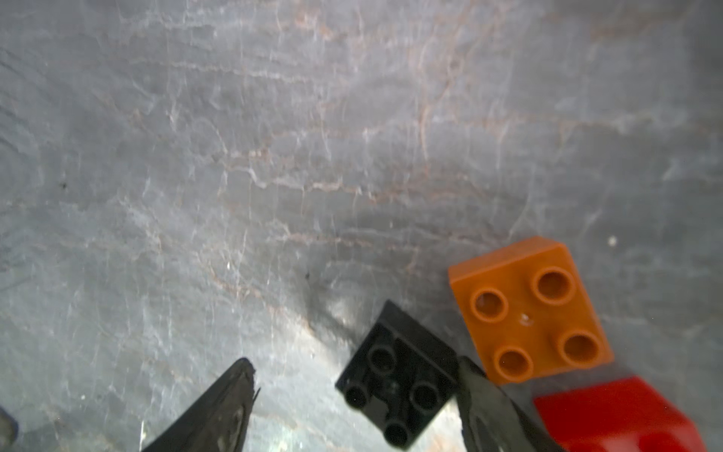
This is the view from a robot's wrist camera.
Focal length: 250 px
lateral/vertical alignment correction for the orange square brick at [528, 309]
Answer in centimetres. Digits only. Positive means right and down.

(4.8, -3.6)

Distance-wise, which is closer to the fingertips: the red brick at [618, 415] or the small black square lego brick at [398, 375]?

small black square lego brick

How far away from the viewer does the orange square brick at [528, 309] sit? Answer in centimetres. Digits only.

7.1

